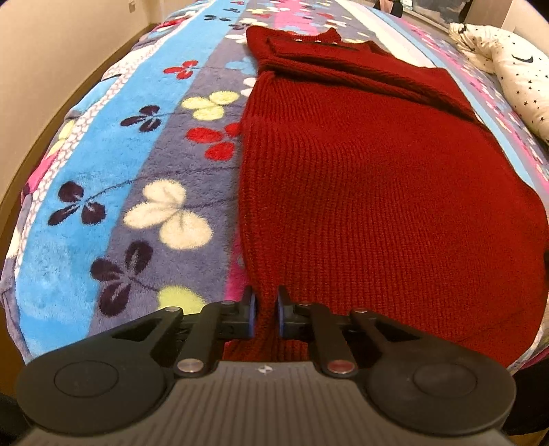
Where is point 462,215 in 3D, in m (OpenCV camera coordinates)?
(0.219, -0.016, 0.228)

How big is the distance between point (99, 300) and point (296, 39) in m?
0.475

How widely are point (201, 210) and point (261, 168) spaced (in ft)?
0.201

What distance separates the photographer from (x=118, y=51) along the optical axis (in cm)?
123.3

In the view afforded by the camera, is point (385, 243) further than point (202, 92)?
No

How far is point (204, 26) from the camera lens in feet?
1.460

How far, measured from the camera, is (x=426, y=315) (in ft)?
0.561

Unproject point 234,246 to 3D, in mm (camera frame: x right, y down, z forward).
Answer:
(-26, 13, 199)

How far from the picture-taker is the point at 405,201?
0.221m

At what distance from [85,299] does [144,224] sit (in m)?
0.082

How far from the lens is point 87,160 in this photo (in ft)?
0.730

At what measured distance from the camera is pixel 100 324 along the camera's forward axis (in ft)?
0.512

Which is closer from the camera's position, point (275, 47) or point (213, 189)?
point (213, 189)

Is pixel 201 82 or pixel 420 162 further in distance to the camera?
pixel 201 82

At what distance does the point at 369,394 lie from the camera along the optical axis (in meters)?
0.049

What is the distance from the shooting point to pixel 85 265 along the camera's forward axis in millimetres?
174

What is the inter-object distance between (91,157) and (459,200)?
424 millimetres

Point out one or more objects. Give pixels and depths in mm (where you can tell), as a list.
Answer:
- flowered fleece blanket (144, 191): 210 mm
- cream star-print pillow (515, 71)
- dark red knitted sweater (360, 178): 218 mm
